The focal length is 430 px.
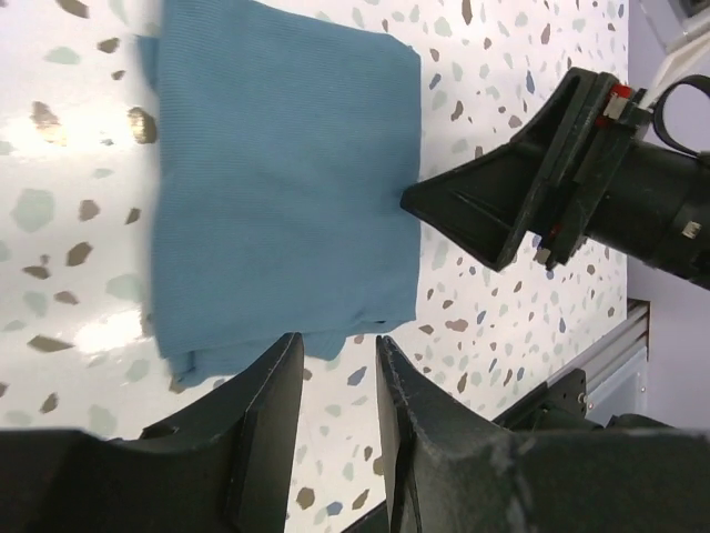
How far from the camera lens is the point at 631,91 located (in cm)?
19.9

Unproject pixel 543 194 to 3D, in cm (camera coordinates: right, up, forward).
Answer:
(9.1, 3.8, 21.6)

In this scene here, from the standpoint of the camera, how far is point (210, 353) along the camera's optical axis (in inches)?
10.24

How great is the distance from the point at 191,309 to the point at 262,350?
51 millimetres

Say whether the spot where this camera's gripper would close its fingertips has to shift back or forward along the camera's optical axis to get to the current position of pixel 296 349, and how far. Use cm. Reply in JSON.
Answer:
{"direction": "back", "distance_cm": 2.0}

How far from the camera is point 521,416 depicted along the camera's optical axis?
467 mm

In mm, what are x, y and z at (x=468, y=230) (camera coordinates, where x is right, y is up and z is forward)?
(60, 23, 246)

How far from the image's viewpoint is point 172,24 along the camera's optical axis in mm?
228

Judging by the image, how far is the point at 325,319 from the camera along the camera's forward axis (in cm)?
29.7

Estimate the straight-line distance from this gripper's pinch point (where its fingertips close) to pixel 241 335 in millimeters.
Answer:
135

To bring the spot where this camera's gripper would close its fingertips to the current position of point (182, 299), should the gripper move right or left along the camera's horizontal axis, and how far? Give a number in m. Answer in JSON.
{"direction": "left", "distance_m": 0.096}

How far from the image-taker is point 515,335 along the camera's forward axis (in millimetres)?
457

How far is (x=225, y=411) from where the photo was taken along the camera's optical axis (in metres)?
0.081

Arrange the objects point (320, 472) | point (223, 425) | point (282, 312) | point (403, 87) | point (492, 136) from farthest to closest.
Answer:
point (492, 136) → point (320, 472) → point (403, 87) → point (282, 312) → point (223, 425)

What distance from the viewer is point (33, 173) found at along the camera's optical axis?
20.3 cm

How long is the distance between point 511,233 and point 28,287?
24.0 centimetres

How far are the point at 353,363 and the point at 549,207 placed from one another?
7.12 inches

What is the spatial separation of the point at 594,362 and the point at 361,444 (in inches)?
14.80

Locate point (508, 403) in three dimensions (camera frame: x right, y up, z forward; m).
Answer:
(0.159, -0.145, 0.467)

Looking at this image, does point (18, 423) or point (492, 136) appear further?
point (492, 136)

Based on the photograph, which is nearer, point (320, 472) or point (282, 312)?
point (282, 312)

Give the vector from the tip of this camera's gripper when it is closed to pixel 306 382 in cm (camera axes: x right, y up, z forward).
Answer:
(-3.2, -5.6, 16.2)

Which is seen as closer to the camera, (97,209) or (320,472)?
(97,209)

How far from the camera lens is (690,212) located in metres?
0.200

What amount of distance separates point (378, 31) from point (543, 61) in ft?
0.681

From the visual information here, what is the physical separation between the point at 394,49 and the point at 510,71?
0.509ft

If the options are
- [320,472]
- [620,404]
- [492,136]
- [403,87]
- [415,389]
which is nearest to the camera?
[415,389]
